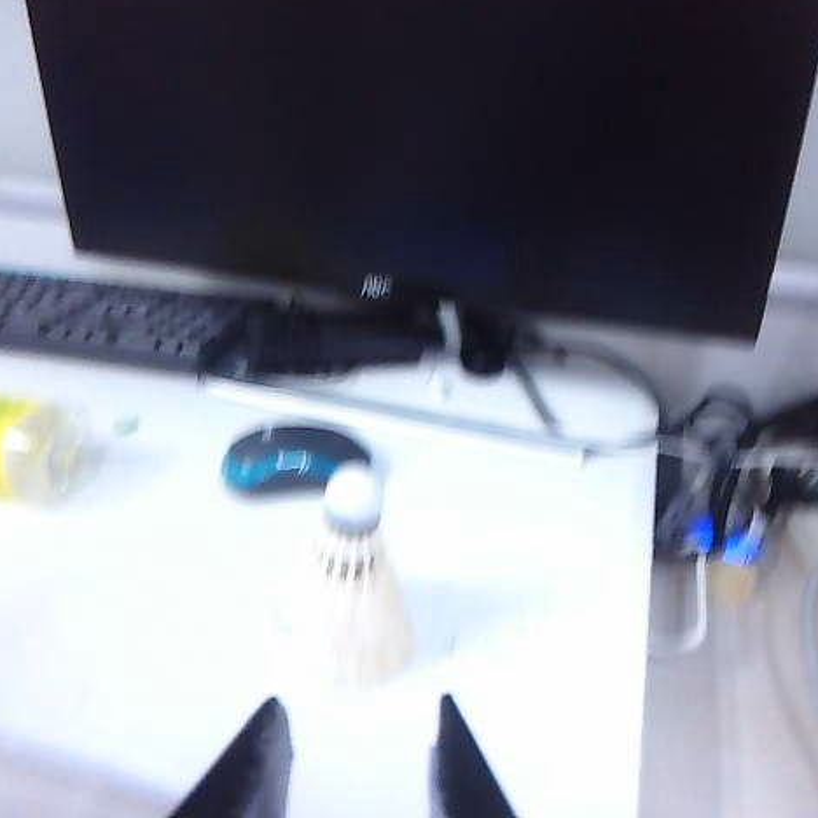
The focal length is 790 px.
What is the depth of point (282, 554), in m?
0.47
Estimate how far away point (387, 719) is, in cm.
36.9
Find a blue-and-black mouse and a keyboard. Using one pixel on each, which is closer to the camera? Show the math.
Blue-and-black mouse: at (270, 460), depth ≈ 50.0 cm
Keyboard: at (161, 329), depth ≈ 66.7 cm
Depths: 50.0 < 66.7
Closer: blue-and-black mouse
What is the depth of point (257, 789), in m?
0.08
